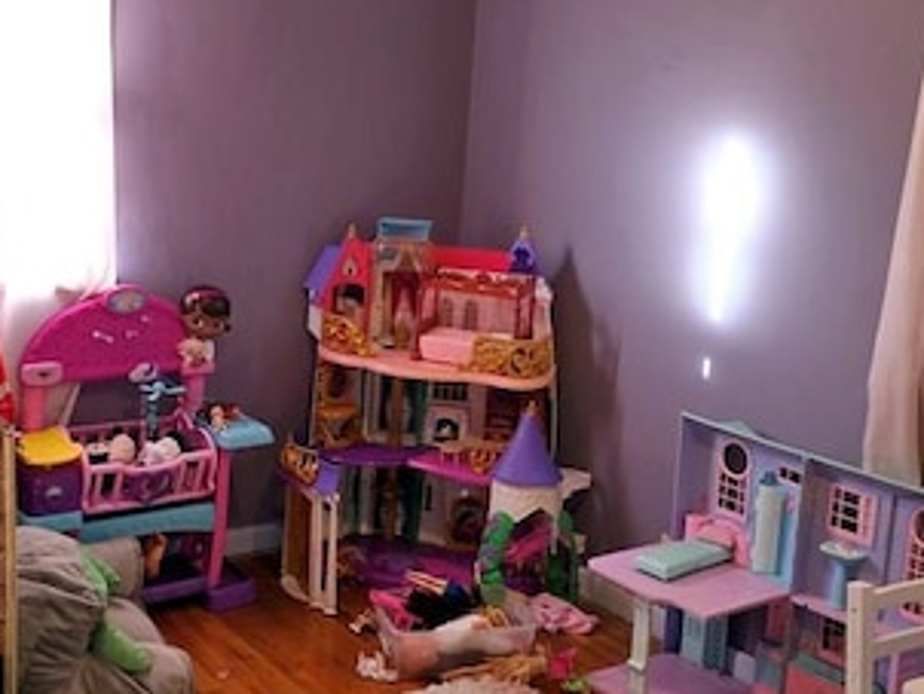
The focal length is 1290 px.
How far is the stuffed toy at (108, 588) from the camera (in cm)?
288.5
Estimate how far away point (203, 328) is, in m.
3.588
